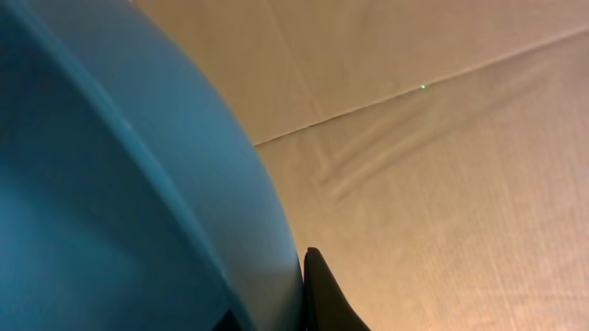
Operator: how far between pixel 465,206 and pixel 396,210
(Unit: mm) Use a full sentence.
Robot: Going straight from pixel 465,206 to pixel 396,210 covers 78 mm.
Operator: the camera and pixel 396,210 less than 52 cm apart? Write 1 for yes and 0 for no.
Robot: 1
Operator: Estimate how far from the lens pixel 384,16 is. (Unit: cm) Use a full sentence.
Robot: The z-distance from the camera to pixel 384,16 is 28.4 cm.
